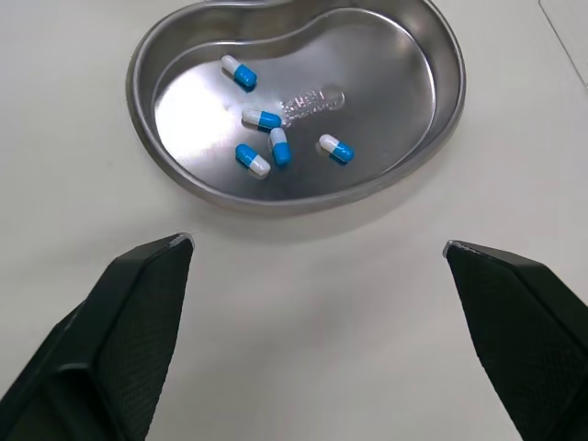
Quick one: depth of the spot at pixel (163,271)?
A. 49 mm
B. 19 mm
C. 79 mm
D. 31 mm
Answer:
C. 79 mm
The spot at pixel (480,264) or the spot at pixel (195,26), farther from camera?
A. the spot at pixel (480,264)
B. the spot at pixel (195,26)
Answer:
B. the spot at pixel (195,26)
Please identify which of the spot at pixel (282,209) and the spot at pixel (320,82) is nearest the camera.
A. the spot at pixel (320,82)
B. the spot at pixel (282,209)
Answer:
B. the spot at pixel (282,209)
